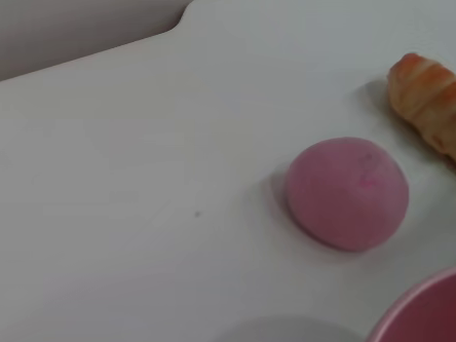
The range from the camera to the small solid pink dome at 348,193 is 32.5 centimetres.
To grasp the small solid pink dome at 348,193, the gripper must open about 6.4 centimetres.
